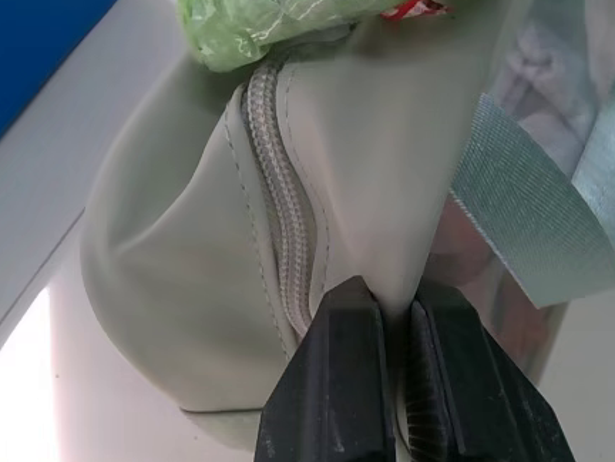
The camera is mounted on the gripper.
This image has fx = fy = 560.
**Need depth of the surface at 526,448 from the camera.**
6.0 cm

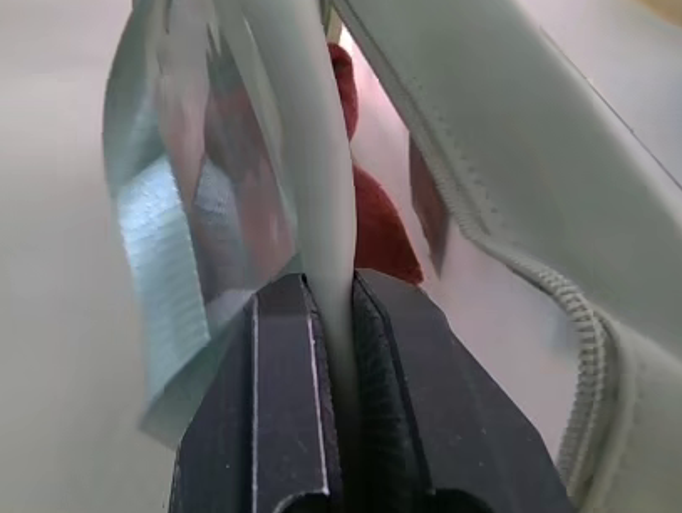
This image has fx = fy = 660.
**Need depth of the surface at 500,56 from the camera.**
12.4 cm

